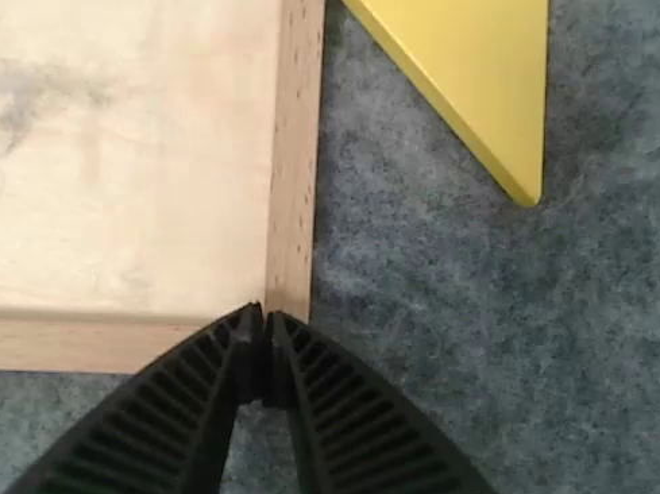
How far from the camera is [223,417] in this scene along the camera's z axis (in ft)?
0.345

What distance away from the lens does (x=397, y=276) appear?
0.140 metres

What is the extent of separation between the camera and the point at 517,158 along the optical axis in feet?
0.454

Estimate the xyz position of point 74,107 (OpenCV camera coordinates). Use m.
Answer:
(-0.056, -0.031, 0.132)

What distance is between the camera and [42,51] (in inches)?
5.18

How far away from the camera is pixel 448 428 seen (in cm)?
13.9

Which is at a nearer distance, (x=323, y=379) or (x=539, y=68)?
(x=323, y=379)

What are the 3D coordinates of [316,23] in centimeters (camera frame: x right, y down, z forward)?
(-0.3, -5.1, 13.7)

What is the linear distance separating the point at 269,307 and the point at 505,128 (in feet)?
0.218

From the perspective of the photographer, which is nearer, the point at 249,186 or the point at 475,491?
the point at 475,491

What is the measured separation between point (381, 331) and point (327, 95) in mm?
56

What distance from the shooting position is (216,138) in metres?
0.136

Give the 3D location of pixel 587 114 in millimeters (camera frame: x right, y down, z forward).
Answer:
(62, -32, 149)

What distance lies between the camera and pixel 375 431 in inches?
3.68

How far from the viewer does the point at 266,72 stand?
0.138 m

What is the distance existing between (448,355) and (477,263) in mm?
22

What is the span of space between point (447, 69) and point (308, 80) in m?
0.032

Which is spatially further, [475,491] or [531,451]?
[531,451]

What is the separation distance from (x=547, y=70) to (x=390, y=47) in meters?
0.039

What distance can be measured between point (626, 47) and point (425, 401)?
9.9cm

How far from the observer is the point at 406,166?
0.143m
